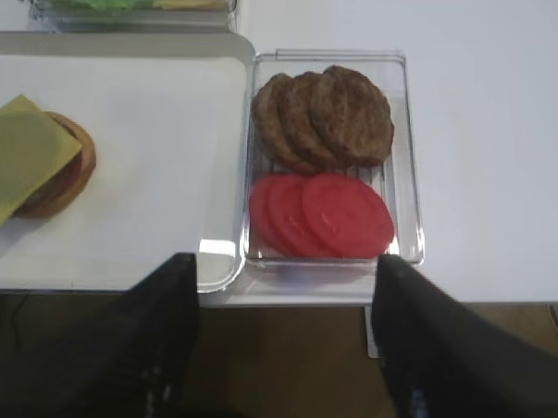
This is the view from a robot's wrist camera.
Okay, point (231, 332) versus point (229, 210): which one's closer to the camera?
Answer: Checking point (231, 332) against point (229, 210), the one with less depth is point (229, 210).
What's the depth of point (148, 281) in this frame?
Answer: Along the camera's viewing axis, point (148, 281) is 4 inches out.
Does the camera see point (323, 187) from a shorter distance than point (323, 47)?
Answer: yes
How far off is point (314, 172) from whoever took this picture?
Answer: The depth of point (314, 172) is 15 inches.
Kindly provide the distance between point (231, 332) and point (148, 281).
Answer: Point (148, 281) lies at a distance from point (231, 332) of about 42 inches.
